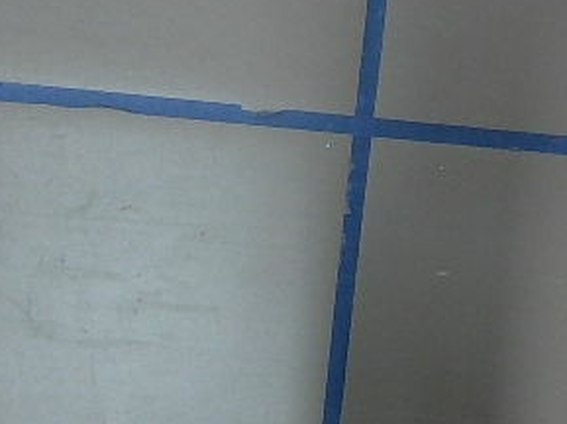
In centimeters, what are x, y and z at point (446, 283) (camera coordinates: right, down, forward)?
(8.6, 3.8, 48.2)

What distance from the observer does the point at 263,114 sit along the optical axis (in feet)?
1.546

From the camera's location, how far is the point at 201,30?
1.529ft

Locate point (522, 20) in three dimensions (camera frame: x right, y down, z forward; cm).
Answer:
(12.1, -9.7, 46.4)

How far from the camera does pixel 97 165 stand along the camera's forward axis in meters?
0.475

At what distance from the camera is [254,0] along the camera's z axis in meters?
0.464

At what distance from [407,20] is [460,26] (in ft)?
0.089

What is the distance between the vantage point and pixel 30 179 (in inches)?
18.76

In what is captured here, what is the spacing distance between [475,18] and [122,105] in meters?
0.184

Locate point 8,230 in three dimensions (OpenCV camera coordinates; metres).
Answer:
(-0.142, 0.010, 0.480)

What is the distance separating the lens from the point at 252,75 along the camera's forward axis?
46.9cm

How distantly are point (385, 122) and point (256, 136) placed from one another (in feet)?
0.219

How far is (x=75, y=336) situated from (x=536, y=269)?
0.808 feet

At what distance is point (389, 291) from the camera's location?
48.3 centimetres

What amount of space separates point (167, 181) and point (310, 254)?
0.083 metres

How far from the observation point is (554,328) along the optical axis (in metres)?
0.485

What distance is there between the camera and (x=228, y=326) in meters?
0.486

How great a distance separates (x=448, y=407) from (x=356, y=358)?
0.057 metres
